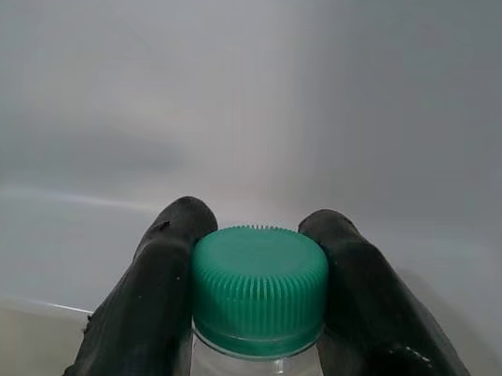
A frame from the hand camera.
the ribbed green cap width (real):
25 mm
